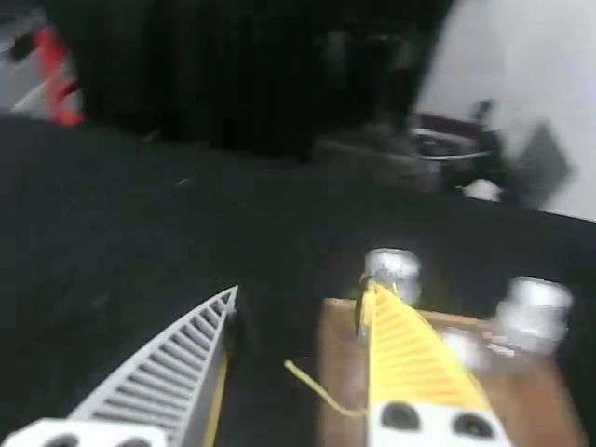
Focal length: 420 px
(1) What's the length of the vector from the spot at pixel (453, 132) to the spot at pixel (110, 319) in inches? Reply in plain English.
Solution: Estimated: 61.9 in.
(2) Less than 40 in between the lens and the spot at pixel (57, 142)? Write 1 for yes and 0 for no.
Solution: 1
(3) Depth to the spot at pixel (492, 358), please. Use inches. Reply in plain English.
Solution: About 13.1 in.
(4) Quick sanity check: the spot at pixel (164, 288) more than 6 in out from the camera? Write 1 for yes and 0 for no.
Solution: 1
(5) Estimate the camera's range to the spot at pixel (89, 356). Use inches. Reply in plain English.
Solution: That's 12.0 in.
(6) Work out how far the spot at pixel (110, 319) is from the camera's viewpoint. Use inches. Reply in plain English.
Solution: It's about 12.8 in away.
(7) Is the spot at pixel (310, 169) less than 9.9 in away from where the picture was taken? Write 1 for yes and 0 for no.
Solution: 0
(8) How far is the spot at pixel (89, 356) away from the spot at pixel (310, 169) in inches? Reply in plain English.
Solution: Best guess: 11.0 in.
